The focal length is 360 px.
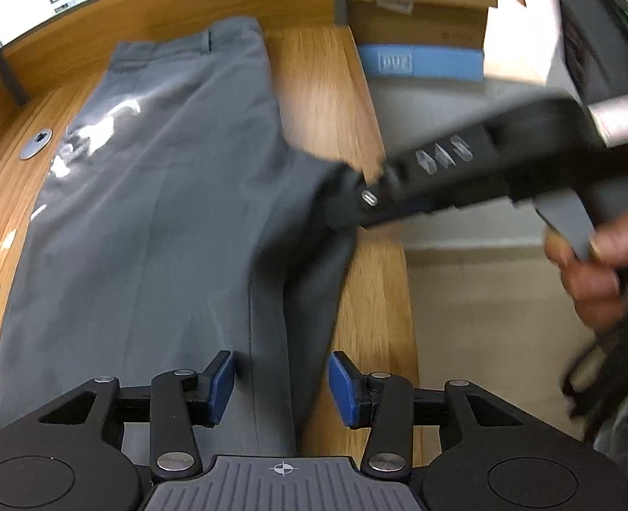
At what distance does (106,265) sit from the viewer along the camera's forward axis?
23.9 cm

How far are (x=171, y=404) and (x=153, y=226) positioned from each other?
0.20 m

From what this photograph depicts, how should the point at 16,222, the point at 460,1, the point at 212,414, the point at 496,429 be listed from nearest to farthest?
the point at 496,429 → the point at 212,414 → the point at 16,222 → the point at 460,1

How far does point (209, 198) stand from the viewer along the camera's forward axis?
253mm

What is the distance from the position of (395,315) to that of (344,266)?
0.04 m

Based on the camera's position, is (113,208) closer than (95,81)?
Yes

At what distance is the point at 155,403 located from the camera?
0.08m

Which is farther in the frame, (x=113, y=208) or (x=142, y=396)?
(x=113, y=208)

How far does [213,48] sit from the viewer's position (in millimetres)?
377

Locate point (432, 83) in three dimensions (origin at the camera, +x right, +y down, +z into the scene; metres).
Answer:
(0.211, -0.300, 0.562)

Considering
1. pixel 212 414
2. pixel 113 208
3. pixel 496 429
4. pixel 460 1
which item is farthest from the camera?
pixel 460 1

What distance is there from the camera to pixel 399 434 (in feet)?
0.23

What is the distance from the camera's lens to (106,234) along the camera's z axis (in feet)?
0.82

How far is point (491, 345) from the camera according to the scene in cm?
83.6

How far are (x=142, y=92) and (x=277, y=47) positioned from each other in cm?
17.7

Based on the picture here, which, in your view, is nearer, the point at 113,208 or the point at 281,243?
the point at 281,243

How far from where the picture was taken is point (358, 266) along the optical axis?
228 mm

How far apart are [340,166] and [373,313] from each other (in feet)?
0.33

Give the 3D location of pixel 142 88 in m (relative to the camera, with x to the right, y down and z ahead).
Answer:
(-0.193, -0.194, 0.351)

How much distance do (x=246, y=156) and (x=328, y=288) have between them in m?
0.12

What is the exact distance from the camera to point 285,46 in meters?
0.40

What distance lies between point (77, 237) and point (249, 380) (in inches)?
8.16

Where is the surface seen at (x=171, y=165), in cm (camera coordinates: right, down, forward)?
(-11.6, -7.6, 27.8)
